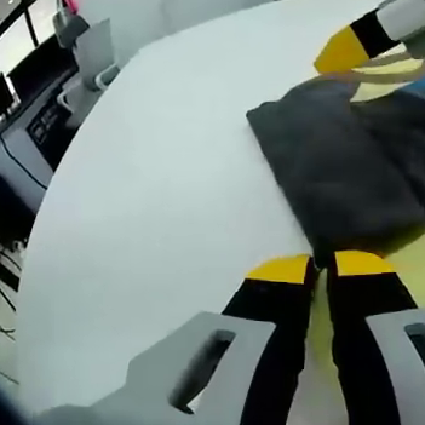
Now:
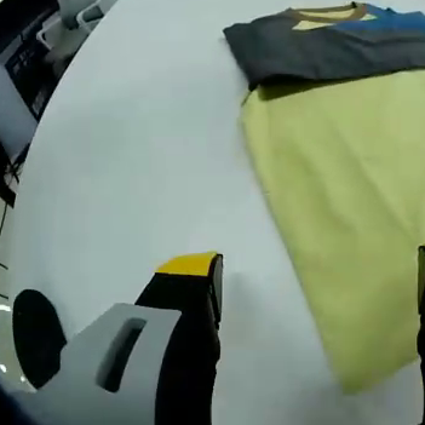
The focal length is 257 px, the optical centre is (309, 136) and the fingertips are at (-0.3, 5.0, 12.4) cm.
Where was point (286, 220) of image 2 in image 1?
out of view
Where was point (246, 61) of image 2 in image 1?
[292, 180]
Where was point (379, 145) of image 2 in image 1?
out of view
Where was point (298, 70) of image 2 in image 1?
[394, 202]
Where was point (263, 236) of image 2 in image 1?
out of view
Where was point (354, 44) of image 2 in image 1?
out of view
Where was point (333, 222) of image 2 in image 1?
out of view
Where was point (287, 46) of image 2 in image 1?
[357, 143]
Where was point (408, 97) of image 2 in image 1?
out of view
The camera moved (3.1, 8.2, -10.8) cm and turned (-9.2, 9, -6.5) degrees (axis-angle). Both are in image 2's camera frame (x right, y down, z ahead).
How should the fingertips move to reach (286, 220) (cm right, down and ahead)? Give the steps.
In image 1: out of view, so can't triangulate
Depth by eye ≈ 15.6 cm
Right of the camera ≈ -1.5 cm
Down from the camera ≈ 5.4 cm
From the fingertips = (right, down, depth) - fingertips = (-1.5, 5.4, 15.6) - (-0.3, 5.0, 12.4) = (-1.2, 0.4, 3.2) cm
Between the fingers? no
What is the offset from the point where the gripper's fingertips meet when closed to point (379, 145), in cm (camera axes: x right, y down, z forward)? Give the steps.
In image 1: out of view, so can't triangulate
Depth by eye ≈ 19.8 cm
Right of the camera ≈ 5.5 cm
Down from the camera ≈ 0.8 cm
From the fingertips = (right, down, depth) - fingertips = (5.5, 0.8, 19.8) - (-0.3, 5.0, 12.4) = (5.8, -4.2, 7.4) cm
Between the fingers? no
